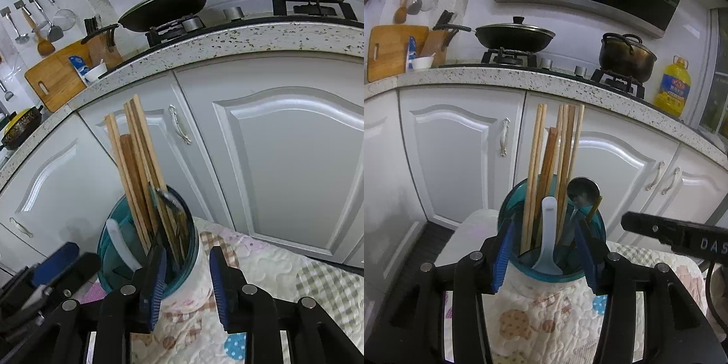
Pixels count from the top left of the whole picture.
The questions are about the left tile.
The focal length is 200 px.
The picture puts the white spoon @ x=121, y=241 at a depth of seventeen centimetres.
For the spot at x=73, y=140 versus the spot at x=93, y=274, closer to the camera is the spot at x=93, y=274.
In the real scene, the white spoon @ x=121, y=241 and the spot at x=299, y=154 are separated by thirty-four centimetres, point to point.
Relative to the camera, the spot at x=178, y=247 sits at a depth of twenty-one centimetres.
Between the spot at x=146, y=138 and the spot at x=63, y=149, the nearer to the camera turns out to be the spot at x=146, y=138.
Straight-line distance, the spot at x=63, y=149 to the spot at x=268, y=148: sixty-three centimetres.
